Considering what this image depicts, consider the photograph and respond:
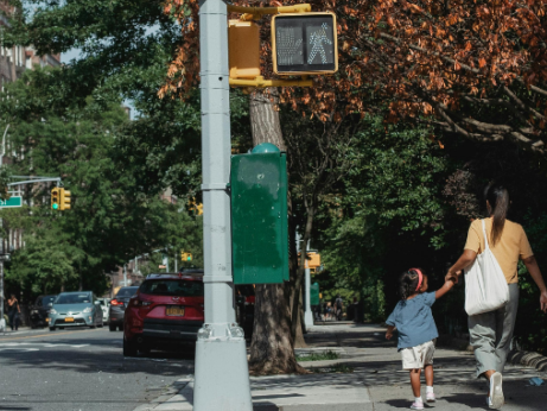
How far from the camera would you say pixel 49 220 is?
71594 millimetres

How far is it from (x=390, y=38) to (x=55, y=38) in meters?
16.0

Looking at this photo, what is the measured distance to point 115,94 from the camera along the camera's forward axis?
2506 centimetres

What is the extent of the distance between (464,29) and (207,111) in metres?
4.27

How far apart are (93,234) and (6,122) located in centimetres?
818

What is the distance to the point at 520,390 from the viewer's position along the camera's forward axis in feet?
33.8

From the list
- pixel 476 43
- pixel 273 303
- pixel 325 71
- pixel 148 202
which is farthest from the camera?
pixel 148 202

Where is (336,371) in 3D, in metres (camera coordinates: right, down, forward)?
(0.79, 2.09, 14.93)

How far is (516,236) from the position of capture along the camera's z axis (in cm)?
911

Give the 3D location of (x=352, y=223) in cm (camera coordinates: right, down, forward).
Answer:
(192, 44, 2861)

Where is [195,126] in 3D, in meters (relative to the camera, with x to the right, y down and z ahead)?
(-1.57, -1.59, 24.20)

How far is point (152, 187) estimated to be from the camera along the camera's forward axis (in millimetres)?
28246

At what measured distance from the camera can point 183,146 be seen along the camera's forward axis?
2598cm

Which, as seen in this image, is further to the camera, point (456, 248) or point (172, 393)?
point (456, 248)

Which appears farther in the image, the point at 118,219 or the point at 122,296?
the point at 118,219

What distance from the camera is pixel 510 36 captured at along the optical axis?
13141 mm

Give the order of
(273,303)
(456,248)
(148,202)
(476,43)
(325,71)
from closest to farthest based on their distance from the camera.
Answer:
1. (325,71)
2. (476,43)
3. (273,303)
4. (456,248)
5. (148,202)

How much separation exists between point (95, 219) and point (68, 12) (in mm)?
44191

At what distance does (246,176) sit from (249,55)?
966 mm

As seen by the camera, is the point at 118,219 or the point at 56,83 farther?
the point at 118,219

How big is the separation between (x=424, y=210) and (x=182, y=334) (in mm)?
5048

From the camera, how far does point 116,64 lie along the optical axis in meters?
25.9

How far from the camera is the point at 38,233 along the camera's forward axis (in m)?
71.1
